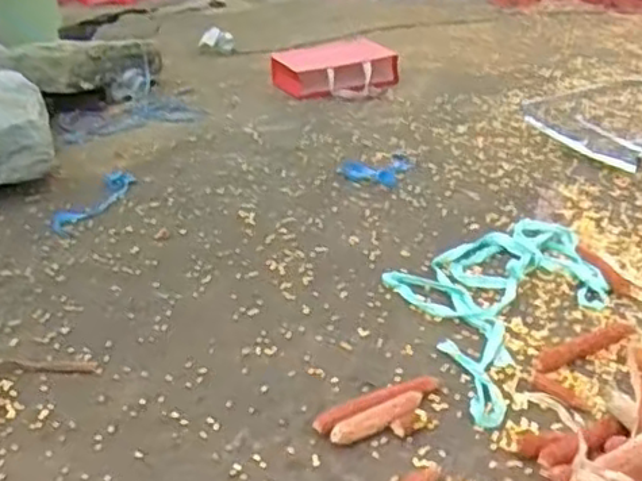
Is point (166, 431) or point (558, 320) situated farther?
point (558, 320)

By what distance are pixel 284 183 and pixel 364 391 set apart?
968 millimetres

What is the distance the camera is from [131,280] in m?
1.722

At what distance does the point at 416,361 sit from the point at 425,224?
0.574m

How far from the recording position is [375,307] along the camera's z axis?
5.082ft

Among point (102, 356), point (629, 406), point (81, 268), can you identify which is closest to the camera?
point (629, 406)

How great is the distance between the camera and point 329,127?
2.645 metres

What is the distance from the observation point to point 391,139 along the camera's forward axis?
247.0cm

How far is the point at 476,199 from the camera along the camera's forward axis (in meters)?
2.019

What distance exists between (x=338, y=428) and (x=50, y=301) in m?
0.758

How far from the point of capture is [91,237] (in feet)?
6.356

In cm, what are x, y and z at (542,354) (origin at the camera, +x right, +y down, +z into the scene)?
(36.9, 19.0, 137.7)

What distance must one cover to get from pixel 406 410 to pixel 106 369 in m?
0.539

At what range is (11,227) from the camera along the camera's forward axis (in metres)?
2.089

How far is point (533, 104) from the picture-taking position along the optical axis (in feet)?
8.894

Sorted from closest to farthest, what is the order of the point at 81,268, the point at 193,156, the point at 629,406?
the point at 629,406, the point at 81,268, the point at 193,156

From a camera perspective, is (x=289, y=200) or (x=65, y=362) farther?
(x=289, y=200)

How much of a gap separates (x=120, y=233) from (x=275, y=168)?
1.736 ft

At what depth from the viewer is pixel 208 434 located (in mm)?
1232

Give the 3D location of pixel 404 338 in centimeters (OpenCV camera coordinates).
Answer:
(14.7, 17.2, 144.6)

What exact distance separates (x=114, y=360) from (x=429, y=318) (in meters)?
0.571

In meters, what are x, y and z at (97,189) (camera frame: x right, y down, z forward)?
(-0.613, -0.139, 2.232)

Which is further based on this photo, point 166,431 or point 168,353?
point 168,353
